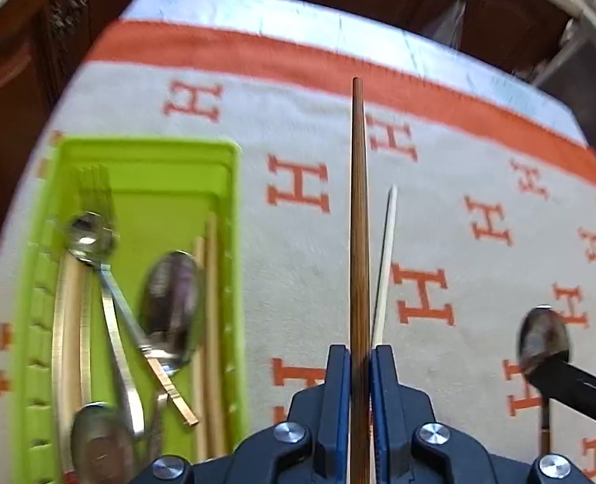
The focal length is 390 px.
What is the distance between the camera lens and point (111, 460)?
0.502ft

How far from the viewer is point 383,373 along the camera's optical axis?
0.10 m

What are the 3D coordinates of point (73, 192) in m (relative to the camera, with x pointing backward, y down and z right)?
(-0.225, -0.034, -0.149)

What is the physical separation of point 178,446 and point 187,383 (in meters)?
0.04

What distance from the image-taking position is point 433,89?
1.298 feet

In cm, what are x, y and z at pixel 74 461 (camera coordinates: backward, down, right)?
(-14.7, 10.5, -11.6)

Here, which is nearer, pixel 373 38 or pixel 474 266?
pixel 474 266

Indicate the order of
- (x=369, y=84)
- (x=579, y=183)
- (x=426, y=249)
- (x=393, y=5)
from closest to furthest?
1. (x=426, y=249)
2. (x=369, y=84)
3. (x=579, y=183)
4. (x=393, y=5)

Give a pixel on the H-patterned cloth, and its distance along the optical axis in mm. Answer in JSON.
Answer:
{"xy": [481, 161], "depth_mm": 360}

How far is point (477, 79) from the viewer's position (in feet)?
1.49

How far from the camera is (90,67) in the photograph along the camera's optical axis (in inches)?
11.51

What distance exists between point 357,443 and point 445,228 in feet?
0.76

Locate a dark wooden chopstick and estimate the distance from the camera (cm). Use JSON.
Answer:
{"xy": [358, 212], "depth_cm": 14.0}

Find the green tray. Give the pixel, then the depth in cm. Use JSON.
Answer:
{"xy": [40, 338], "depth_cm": 17.2}

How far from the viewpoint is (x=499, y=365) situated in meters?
0.26

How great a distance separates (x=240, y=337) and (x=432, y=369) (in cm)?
14.0

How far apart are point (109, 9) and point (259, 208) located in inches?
23.48

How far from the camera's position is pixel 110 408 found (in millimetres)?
168

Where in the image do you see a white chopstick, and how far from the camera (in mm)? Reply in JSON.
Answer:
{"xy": [385, 262], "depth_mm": 268}

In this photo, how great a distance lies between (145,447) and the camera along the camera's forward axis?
176 mm

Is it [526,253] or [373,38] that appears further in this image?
[373,38]
